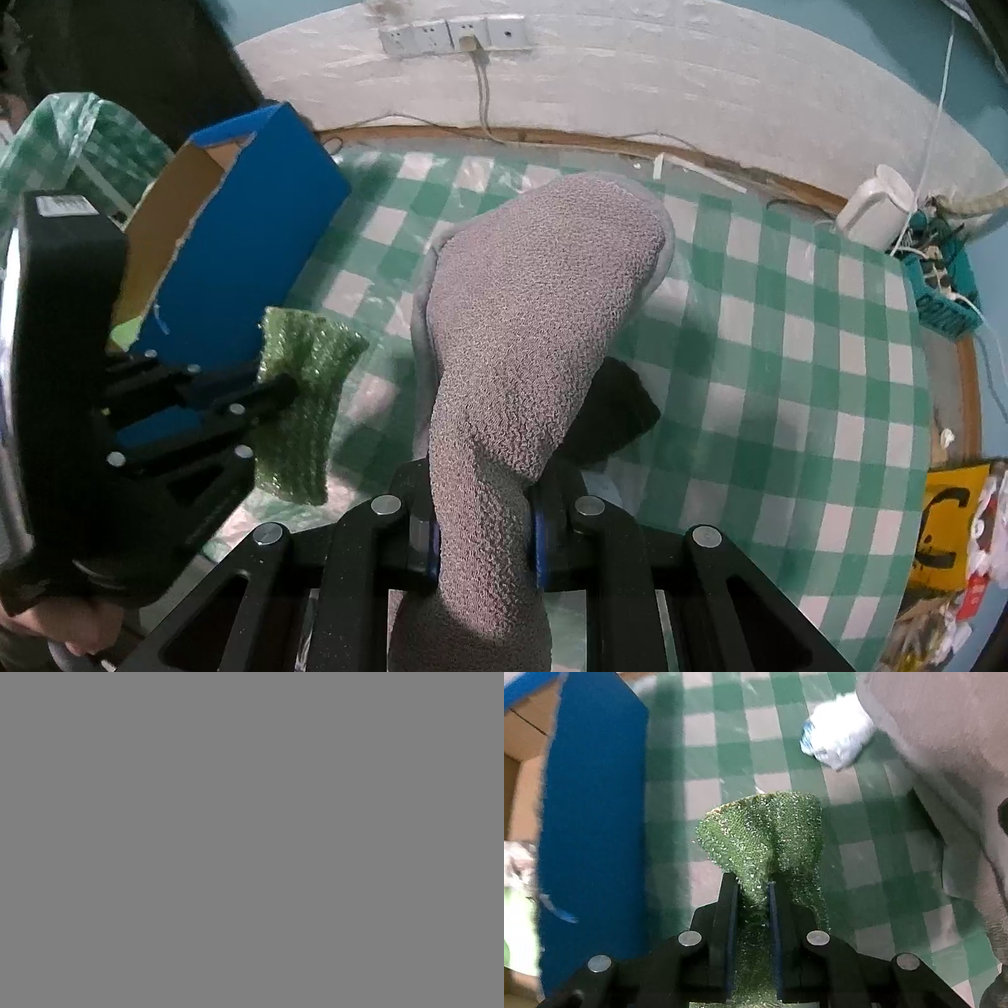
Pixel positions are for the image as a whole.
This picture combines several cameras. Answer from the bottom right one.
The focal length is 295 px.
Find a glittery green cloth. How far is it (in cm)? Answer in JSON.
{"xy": [765, 832], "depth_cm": 12.4}
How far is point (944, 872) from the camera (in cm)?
20.4
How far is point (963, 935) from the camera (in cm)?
17.8
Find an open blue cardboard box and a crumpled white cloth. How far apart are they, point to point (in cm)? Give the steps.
Open blue cardboard box: at (593, 794), depth ≈ 16.6 cm
Crumpled white cloth: at (838, 738), depth ≈ 21.4 cm
Difference across the image ≈ 17.1 cm
Depth difference = 21.4 - 16.6 = 4.8 cm
Distance = √(difference across the image² + depth difference²) = √(17.1² + 4.8²) = 17.8 cm
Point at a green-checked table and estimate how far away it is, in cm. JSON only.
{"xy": [712, 740], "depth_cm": 26.0}
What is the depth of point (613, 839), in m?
0.18
